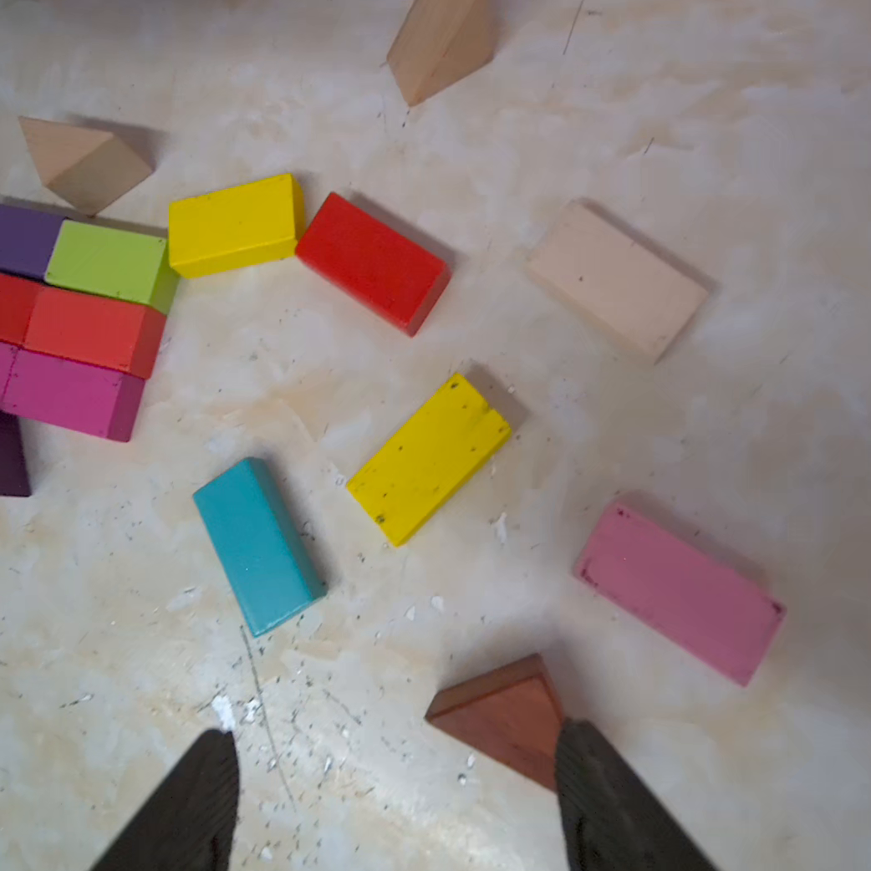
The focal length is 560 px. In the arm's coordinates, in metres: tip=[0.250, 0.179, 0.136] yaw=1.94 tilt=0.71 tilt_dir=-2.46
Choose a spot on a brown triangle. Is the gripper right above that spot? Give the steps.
Brown triangle: pixel (505, 715)
Going straight down, the gripper lands at: (480, 650)
Gap right in the image: about 0.010 m
Gap up in the image: about -0.015 m
Image right, in the arm's axes = (cos(yaw), sin(yaw)) = (cos(1.94), sin(1.94)) = (-0.361, 0.933)
Image up, in the arm's axes = (-sin(yaw), cos(yaw)) = (-0.933, -0.361)
Move = gap right * image right + gap up * image up = 0.010 * (-0.361, 0.933) + (-0.015) * (-0.933, -0.361) = (0.010, 0.015) m
Target = tip + move = (0.250, 0.179) + (0.010, 0.015) = (0.260, 0.194) m
Distance to move = sqrt(0.010^2 + 0.015^2) = 0.018 m
Lined up (within 0.02 m)? 0.018 < 0.02, so yes
